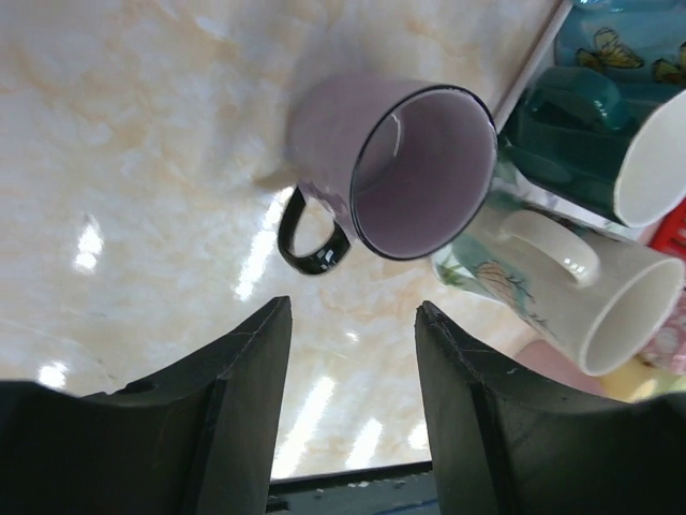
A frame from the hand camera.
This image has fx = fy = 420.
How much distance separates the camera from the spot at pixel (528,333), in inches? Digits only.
20.1

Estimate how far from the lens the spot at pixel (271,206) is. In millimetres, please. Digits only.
267

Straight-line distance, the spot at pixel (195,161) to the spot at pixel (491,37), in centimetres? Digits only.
21.6

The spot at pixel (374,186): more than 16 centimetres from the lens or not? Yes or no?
Yes

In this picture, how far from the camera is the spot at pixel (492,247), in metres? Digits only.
0.312

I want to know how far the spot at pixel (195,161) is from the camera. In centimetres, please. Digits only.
23.1

